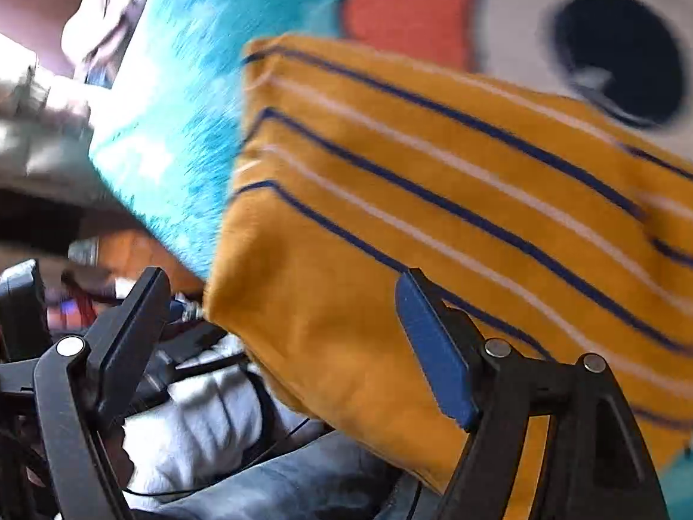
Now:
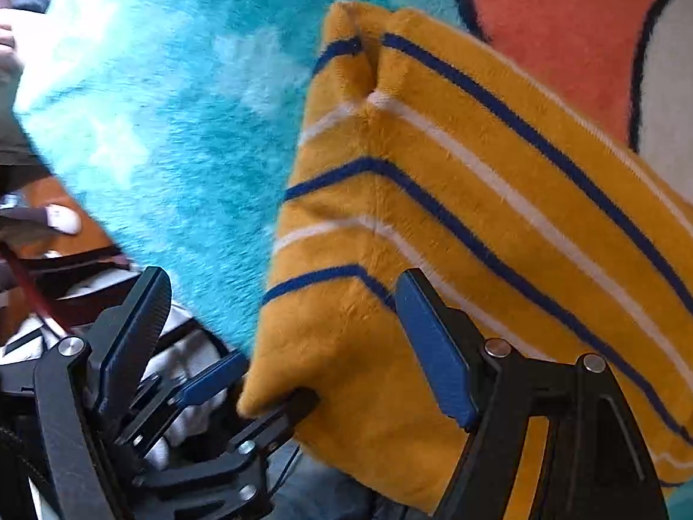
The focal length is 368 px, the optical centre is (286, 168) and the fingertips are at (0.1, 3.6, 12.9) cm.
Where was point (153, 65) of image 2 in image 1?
[178, 104]
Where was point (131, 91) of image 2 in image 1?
[165, 122]
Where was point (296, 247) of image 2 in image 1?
[240, 179]
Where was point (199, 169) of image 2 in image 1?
[202, 161]
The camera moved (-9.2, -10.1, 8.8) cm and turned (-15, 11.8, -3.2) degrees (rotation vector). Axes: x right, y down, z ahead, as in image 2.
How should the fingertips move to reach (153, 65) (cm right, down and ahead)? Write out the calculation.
In image 1: (178, 104)
Lens distortion: small
Without the rotation = (178, 104) rotated by (15, -11.8, 3.2) degrees = (81, -24)
Parallax in y = -24 - 65 = -89 px
Pixels from centre = -24 - 168 = -192 px
Depth = (focal length × move down - pixels from centre × move ahead) / parallax = (368 × (-10.1) - (-192) × 8.8) / (-89) = (-3716.8 - (-1689.6)) / (-89) = -2027.2 / (-89) = 22.8 cm
Right of the camera ≈ -8.9 cm
Down from the camera ≈ -6.9 cm
Offset = (right, down, depth) - fingertips = (-8.9, -6.9, 22.8) - (0.1, 3.6, 12.9) = (-9.0, -10.5, 9.9) cm
Between the fingers? no
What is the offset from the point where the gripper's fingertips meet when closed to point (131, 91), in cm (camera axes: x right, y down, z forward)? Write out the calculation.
In image 1: (165, 122)
Lens distortion: large, but it mostly cancels out here
Without the rotation = (165, 122) rotated by (15, -11.8, 3.2) degrees = (66, -3)
Parallax in y = -3 - 91 = -94 px
Pixels from centre = -3 - 168 = -171 px
Depth = (focal length × move down - pixels from centre × move ahead) / parallax = (368 × (-10.1) - (-171) × 8.8) / (-94) = (-3716.8 - (-1504.8)) / (-94) = -2212 / (-94) = 23.5 cm
Right of the camera ≈ -10.9 cm
Down from the camera ≈ -5.4 cm
Offset = (right, down, depth) - fingertips = (-10.9, -5.4, 23.5) - (0.1, 3.6, 12.9) = (-11.0, -9.0, 10.6) cm
Between the fingers? no
